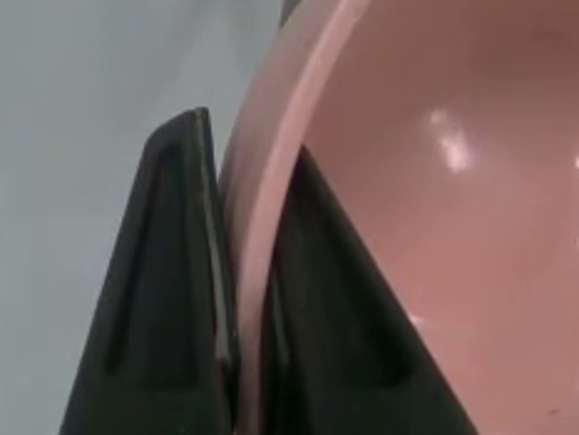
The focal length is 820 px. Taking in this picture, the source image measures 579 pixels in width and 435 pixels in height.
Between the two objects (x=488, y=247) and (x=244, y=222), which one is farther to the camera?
(x=488, y=247)

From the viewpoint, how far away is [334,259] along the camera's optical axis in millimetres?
89

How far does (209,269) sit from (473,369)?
9.3cm

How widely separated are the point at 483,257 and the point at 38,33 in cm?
20.6

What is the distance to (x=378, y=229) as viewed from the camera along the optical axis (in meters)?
0.15

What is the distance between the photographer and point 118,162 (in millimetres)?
389

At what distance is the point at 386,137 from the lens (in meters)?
0.14

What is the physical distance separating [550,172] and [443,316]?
0.04 meters

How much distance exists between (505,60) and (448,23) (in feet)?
0.06

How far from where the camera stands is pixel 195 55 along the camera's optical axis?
373mm

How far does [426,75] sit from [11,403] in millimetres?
419

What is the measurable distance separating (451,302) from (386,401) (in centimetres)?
9.0

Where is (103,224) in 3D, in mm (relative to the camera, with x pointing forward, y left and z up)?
(416, 100, -4)

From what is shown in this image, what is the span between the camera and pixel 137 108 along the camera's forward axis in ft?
1.22

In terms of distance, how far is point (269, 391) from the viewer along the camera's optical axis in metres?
0.09

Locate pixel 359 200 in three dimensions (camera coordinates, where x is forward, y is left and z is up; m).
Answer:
(0.146, -0.011, 0.003)

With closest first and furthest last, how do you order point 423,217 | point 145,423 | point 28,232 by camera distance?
point 145,423 < point 423,217 < point 28,232

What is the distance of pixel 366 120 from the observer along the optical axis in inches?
5.48

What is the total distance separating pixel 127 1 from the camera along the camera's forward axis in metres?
0.32

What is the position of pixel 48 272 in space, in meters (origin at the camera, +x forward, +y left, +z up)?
(0.412, 0.128, -0.029)

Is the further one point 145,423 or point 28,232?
point 28,232

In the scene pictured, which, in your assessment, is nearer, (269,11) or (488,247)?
(488,247)

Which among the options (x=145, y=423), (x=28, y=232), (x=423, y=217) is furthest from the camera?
(x=28, y=232)
